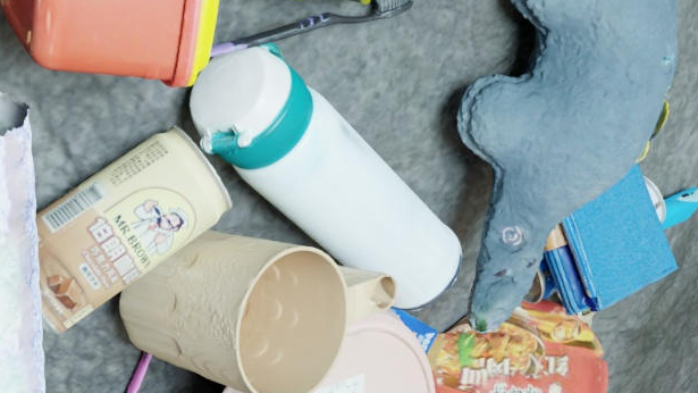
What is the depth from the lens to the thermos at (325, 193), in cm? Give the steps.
Edge pixels: (207, 65), (437, 296)
Physical size parallel to the image plane ≈ 19.5 cm
Size in pixels = √((437 − 207)² + (296 − 65)²) = 326 px
Focal length ≈ 1040 px
Distance from the camera = focal length × physical size ÷ size in pixels = 1040 × 19.5 ÷ 326 = 62.2 cm
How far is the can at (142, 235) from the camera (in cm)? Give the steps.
Edge pixels: (41, 299), (217, 173)
Physical size parallel to the image plane ≈ 11.4 cm
Size in pixels = √((217 − 41)² + (299 − 173)²) = 216 px
Distance from the camera = focal length × physical size ÷ size in pixels = 1040 × 11.4 ÷ 216 = 54.9 cm
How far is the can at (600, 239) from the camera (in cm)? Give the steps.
Edge pixels: (543, 295), (664, 229)
Physical size parallel to the image plane ≈ 10.7 cm
Size in pixels = √((664 − 543)² + (295 − 229)²) = 138 px
Distance from the camera = focal length × physical size ÷ size in pixels = 1040 × 10.7 ÷ 138 = 80.6 cm
